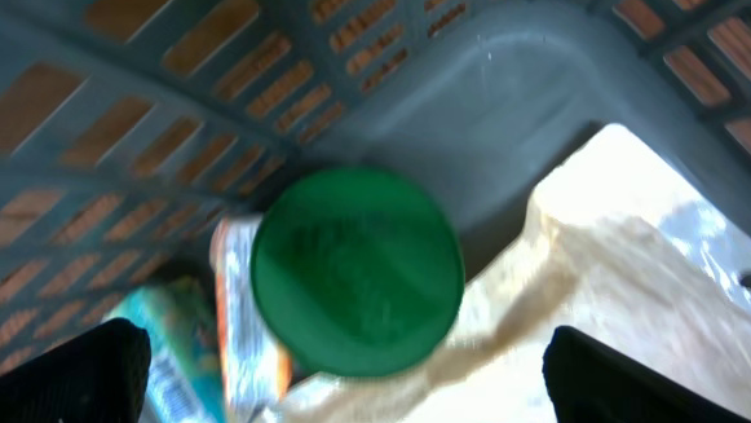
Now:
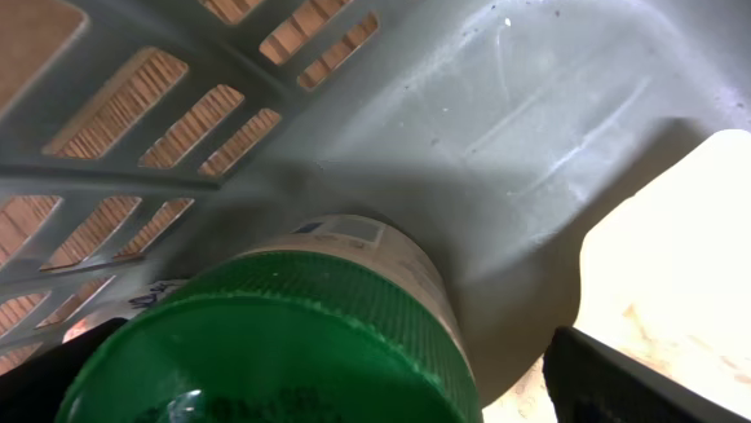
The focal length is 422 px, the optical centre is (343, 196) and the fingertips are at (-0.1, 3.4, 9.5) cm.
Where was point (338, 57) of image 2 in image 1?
[377, 76]
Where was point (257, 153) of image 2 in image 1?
[328, 131]
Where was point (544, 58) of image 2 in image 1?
[513, 80]
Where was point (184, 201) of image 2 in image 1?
[279, 158]
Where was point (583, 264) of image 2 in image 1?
[529, 208]
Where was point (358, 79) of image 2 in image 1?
[392, 89]
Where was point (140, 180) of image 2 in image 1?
[270, 137]
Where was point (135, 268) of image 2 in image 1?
[239, 205]
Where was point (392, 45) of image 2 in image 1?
[415, 69]
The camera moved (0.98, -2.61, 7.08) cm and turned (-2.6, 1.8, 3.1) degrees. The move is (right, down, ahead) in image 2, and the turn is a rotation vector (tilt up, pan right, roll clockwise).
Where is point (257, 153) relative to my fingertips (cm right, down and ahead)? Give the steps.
Same point in image 1: (328, 131)
Lens distortion: small
Without the rotation = (328, 131) rotated by (2.6, -1.8, -3.1) degrees = (310, 112)
Parallax in x = 310 - 257 = 53 px
Pixels from centre = 310 - 343 = -33 px
Depth = (focal length · move right - pixels from centre · move ahead) / parallax = (422 · 0.98 - (-33) · 7.08) / 53 = (413.56 - (-233.64)) / 53 = 647.2 / 53 = 12.2 cm
Right of the camera = (x - centre x) · depth / focal length = (257 - 343) · 12.2 / 422 = -2.5 cm
Down from the camera = (y - centre y) · depth / focal length = (153 - 196) · 12.2 / 422 = -1.2 cm
From the fingertips = (right, down, depth) - fingertips = (-2.5, -1.2, 12.2) - (-0.1, 3.4, 9.5) = (-2.4, -4.6, 2.7) cm
Between the fingers? no
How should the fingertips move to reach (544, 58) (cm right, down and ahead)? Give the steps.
Same point in image 1: (513, 80)
Lens distortion: small
Without the rotation = (513, 80) rotated by (2.6, -1.8, -3.1) degrees = (493, 52)
Parallax in x = 493 - 544 = -51 px
Pixels from centre = 493 - 343 = 150 px
Depth = (focal length · move right - pixels from centre · move ahead) / parallax = (422 · 0.98 - 150 · 7.08) / (-51) = (413.56 - 1062) / (-51) = -648.44 / (-51) = 12.7 cm
Right of the camera = (x - centre x) · depth / focal length = (544 - 343) · 12.7 / 422 = 6.0 cm
Down from the camera = (y - centre y) · depth / focal length = (58 - 196) · 12.7 / 422 = -4.2 cm
From the fingertips = (right, down, depth) - fingertips = (6.0, -4.2, 12.7) - (-0.1, 3.4, 9.5) = (6.1, -7.6, 3.2) cm
Between the fingers? no
